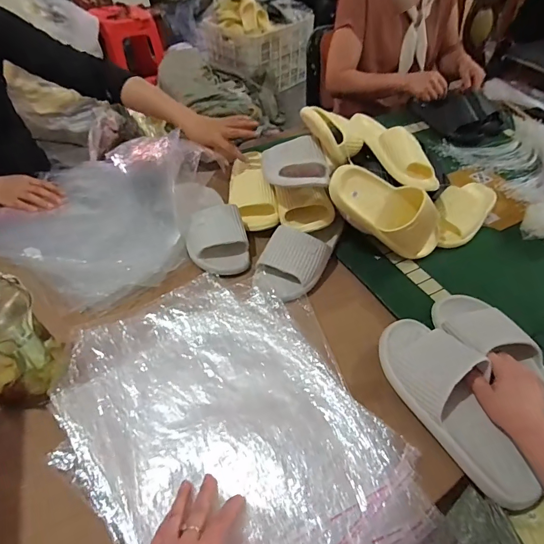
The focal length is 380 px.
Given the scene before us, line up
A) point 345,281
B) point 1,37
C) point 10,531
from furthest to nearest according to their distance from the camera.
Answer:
point 1,37 → point 345,281 → point 10,531

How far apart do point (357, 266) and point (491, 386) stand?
1.050 ft

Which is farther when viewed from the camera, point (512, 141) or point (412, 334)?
point (512, 141)

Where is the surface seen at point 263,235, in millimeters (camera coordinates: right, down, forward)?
(-14, -70, 795)

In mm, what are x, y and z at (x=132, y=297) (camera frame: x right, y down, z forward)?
(-235, 47, 670)

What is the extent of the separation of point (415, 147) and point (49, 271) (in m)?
0.716

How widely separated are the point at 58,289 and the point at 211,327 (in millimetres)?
285

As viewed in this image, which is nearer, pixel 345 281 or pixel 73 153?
pixel 345 281

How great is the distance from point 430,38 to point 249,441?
53.84 inches

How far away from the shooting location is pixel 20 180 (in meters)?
0.875

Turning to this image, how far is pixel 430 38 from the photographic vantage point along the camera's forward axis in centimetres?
127.6

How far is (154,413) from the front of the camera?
0.513 meters

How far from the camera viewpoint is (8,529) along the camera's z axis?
1.423 ft

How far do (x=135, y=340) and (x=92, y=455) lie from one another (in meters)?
0.167

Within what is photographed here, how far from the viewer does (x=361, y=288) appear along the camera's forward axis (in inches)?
27.39

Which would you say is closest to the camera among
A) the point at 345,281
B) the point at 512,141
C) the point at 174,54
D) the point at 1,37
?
the point at 345,281

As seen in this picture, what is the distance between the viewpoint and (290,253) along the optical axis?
68.6cm

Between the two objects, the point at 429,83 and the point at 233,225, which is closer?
the point at 233,225

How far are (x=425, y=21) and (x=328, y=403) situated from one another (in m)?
1.259

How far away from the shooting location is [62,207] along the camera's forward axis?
853 millimetres

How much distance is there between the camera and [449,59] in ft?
4.416

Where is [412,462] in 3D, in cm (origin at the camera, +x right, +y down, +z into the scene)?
(17.9, 24.4, 45.7)

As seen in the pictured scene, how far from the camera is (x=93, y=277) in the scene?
2.294 feet
